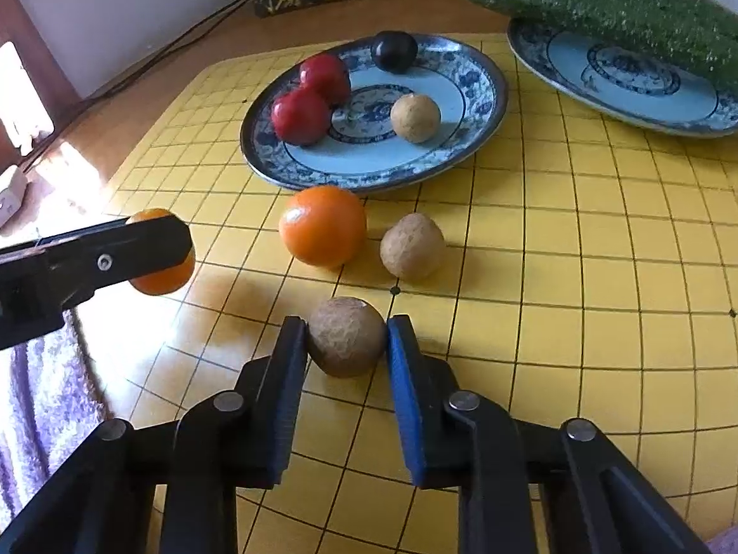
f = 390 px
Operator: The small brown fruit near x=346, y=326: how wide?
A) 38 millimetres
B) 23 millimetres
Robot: B)
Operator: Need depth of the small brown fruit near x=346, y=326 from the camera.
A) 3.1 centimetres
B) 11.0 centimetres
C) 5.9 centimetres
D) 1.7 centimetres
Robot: B)
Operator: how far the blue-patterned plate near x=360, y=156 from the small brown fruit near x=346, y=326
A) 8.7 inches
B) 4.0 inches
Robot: B)
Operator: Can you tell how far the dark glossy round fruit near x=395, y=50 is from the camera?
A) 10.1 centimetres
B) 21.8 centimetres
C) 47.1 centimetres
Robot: B)
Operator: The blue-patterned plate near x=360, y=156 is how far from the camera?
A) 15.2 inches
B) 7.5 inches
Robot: B)
